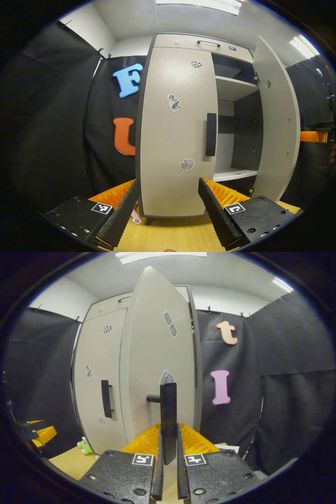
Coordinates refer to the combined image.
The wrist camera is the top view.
### Is pixel x=101, y=142 set back farther from the camera than the dark vertical handle near x=210, y=134?
yes

### Which object lies further away from the lens, pixel x=71, y=133 or the shoe cabinet near x=195, y=42?
pixel x=71, y=133

### I'd like the distance from the camera to pixel x=85, y=74.
roughly 66.2 cm

### Which one is farther, camera-wise: pixel x=101, y=104 or pixel x=271, y=130?
pixel x=101, y=104

### Taking pixel x=128, y=188 as the closer one, how much farther is pixel x=92, y=133?
roughly 64.6 cm

